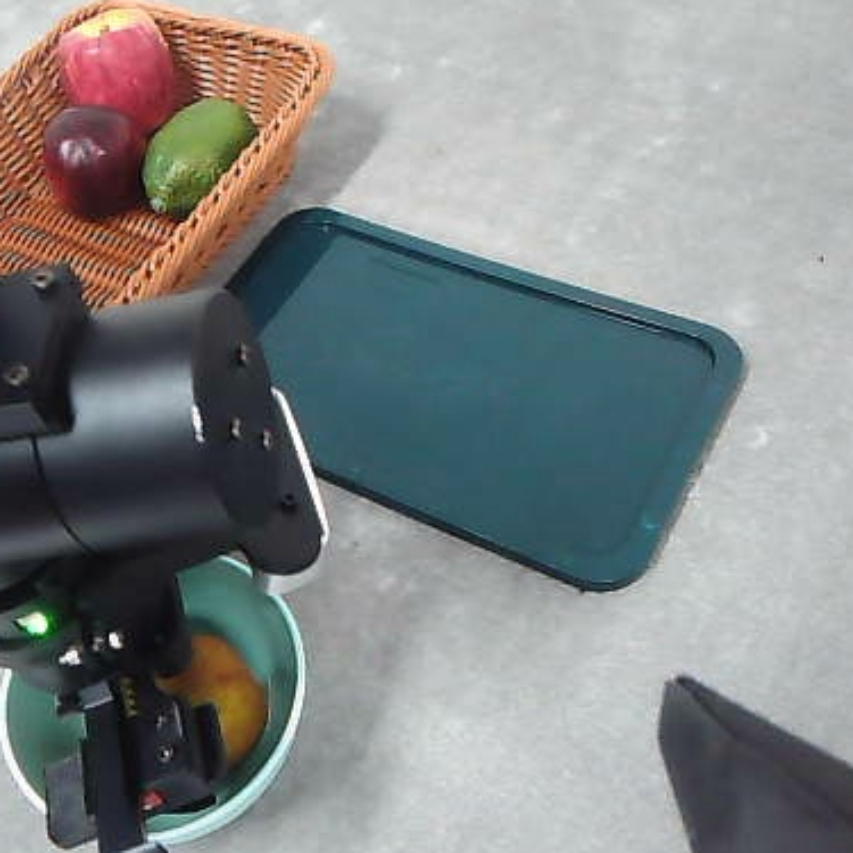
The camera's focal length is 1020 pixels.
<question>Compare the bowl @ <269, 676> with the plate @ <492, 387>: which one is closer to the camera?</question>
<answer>bowl</answer>
